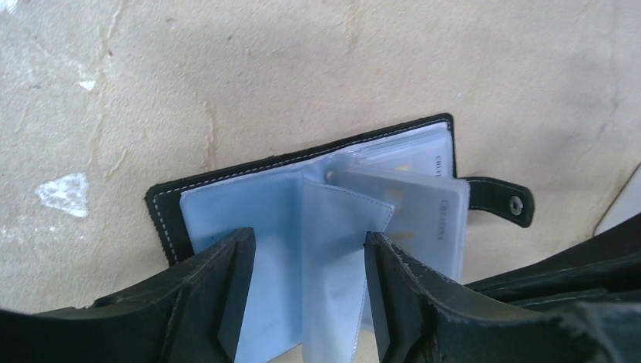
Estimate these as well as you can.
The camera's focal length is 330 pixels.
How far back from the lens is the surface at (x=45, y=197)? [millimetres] 123 millimetres
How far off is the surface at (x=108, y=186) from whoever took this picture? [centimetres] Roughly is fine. 13 centimetres
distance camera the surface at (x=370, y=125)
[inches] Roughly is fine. 7 inches
